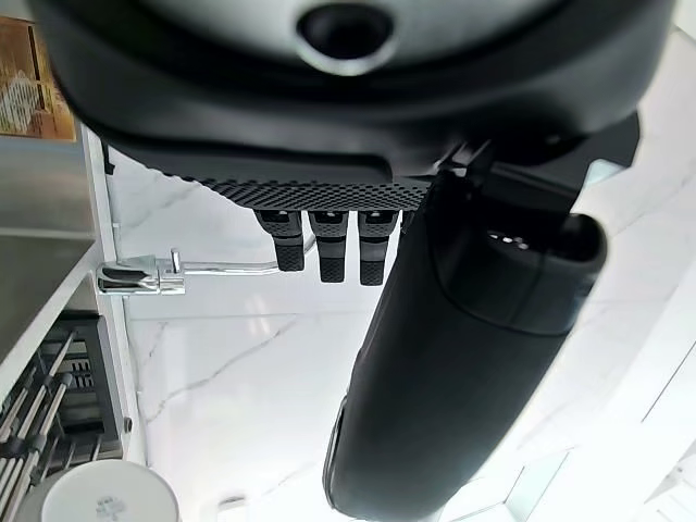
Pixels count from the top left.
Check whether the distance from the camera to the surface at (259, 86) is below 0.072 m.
yes
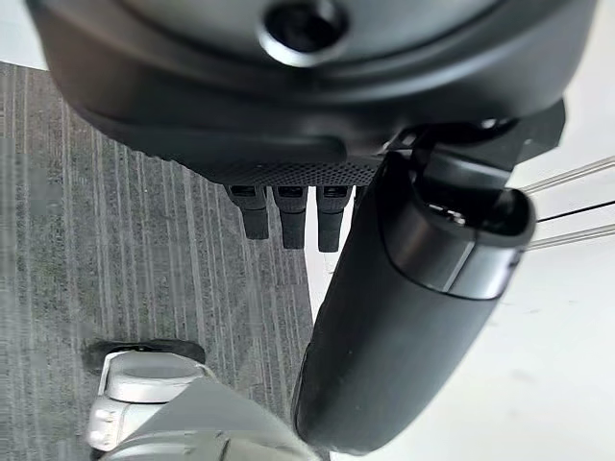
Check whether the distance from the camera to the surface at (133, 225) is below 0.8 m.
yes
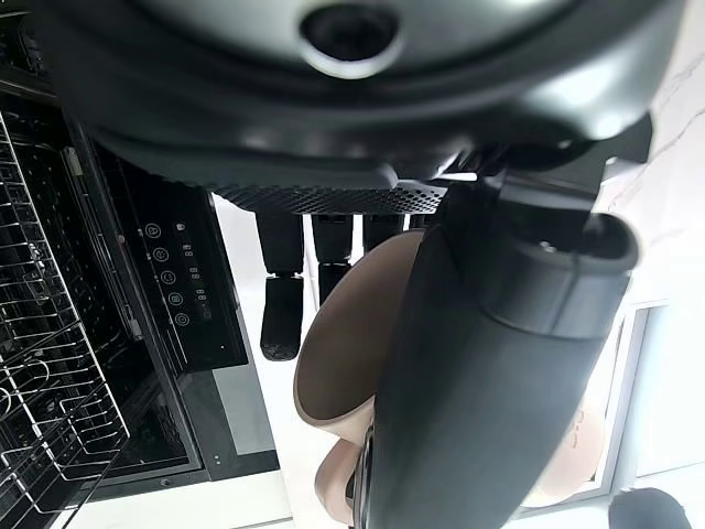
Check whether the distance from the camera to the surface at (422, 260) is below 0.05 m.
no
